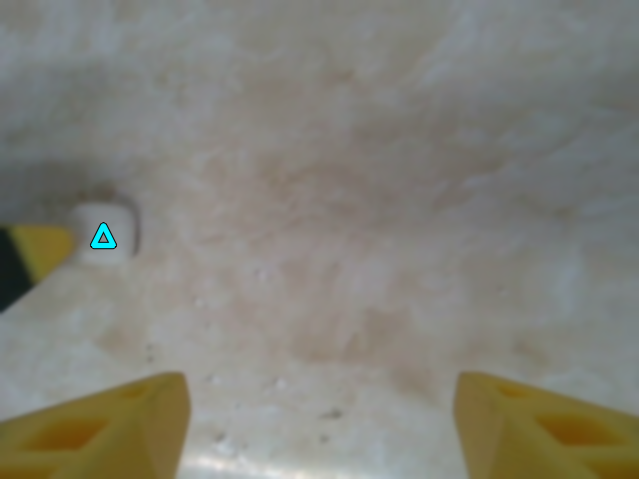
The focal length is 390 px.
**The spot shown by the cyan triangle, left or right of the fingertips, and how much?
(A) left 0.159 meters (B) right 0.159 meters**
(A) left 0.159 meters

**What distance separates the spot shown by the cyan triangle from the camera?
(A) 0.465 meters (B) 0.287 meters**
(B) 0.287 meters

